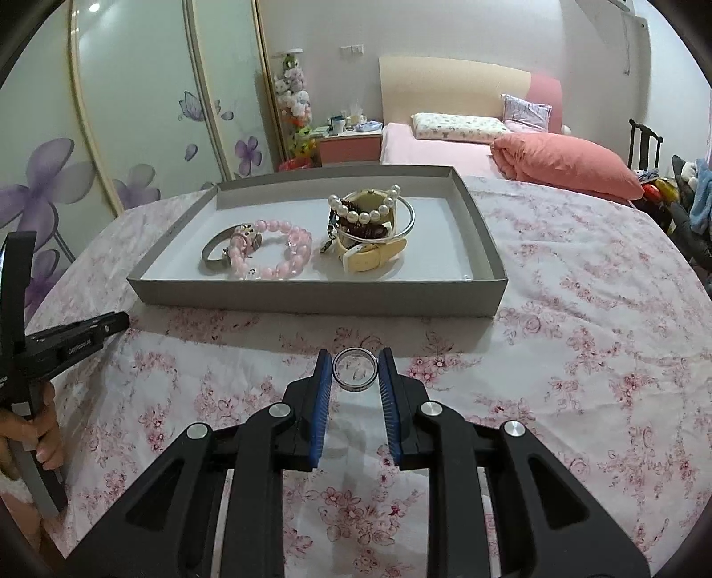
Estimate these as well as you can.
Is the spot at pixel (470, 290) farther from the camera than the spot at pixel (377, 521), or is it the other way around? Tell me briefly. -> The spot at pixel (470, 290), I'd say.
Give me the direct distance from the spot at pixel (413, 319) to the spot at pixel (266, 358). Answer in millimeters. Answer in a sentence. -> It comes to 101 mm.
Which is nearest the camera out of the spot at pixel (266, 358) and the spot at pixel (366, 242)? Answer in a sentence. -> The spot at pixel (266, 358) is nearer the lens.
